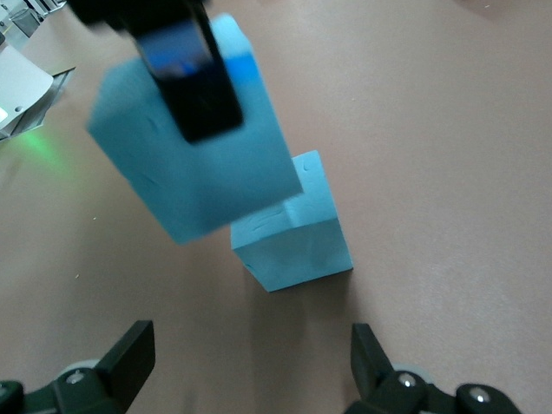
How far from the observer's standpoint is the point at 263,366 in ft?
0.66

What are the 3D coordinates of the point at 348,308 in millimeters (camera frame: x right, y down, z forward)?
(45, 63, 207)

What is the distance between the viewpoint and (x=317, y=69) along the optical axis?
0.38 meters

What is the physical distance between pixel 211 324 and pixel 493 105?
27.6 cm

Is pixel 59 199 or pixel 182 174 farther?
pixel 59 199

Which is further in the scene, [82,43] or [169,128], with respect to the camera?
[82,43]

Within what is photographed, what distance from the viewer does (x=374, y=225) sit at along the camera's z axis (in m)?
0.24

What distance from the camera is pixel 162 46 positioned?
0.333 feet

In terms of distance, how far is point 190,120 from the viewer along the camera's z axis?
0.12 metres

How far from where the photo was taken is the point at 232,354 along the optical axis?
212 millimetres

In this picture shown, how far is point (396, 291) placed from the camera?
0.670 ft

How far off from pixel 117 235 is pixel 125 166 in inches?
8.44

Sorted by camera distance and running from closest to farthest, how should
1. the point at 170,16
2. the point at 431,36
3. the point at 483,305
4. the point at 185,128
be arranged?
1. the point at 170,16
2. the point at 185,128
3. the point at 483,305
4. the point at 431,36

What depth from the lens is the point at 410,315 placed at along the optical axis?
0.19 meters

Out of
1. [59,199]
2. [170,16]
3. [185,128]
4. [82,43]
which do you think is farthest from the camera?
[82,43]

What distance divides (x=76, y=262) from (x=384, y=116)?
313 mm

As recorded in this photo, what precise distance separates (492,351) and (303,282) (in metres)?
0.11

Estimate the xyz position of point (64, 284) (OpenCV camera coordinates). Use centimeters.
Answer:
(-19.0, 6.9, 30.0)

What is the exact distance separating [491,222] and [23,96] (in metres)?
0.69

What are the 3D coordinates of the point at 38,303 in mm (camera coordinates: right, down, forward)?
(-211, 86, 296)

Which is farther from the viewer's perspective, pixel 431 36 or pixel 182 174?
pixel 431 36

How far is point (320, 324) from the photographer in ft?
0.68

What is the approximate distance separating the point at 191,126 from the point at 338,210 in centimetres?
15.7
